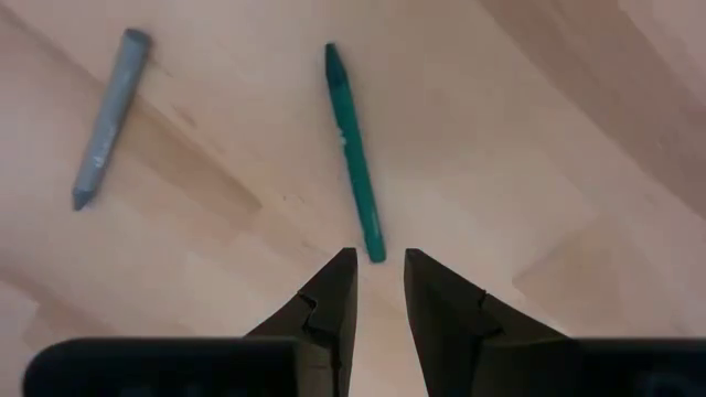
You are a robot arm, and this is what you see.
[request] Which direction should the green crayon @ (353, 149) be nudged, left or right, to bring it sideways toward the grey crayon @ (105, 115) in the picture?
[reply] left
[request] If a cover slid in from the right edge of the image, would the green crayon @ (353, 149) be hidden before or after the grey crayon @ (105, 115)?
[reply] before
